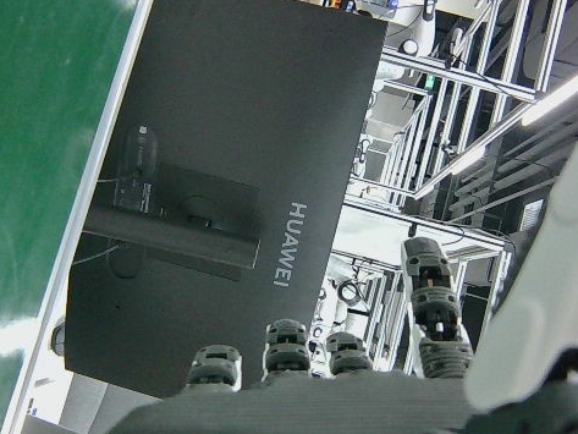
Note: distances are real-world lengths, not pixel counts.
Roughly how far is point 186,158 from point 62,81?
1.484ft

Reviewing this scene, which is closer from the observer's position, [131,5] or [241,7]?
[131,5]

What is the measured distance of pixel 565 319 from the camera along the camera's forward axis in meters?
0.07

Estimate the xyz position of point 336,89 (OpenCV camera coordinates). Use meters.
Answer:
(0.052, -0.139, 0.623)

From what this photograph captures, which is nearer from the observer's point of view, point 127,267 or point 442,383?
point 442,383

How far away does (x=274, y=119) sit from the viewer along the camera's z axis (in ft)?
2.10

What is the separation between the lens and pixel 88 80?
0.24 metres

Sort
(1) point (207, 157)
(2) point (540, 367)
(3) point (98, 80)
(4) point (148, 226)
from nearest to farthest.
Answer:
(2) point (540, 367), (3) point (98, 80), (4) point (148, 226), (1) point (207, 157)

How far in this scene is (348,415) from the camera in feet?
0.28

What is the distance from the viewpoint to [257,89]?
63.8 cm

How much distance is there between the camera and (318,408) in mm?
87

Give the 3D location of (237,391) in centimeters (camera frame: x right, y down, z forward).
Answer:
(-0.9, 3.1, 9.8)

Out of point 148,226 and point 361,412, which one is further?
point 148,226

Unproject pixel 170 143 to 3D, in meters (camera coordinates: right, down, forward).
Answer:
(-0.137, -0.085, 0.668)

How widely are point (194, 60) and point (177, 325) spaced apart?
1.054 feet

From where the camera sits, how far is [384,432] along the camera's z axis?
0.261ft

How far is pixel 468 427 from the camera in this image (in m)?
0.07

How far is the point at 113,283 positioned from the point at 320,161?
11.97 inches

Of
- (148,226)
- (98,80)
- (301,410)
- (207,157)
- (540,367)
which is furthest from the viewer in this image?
(207,157)

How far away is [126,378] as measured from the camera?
0.75 meters

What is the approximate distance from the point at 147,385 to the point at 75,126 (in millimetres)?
574

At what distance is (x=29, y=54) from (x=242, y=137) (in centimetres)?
46.4

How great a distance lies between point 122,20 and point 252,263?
372mm
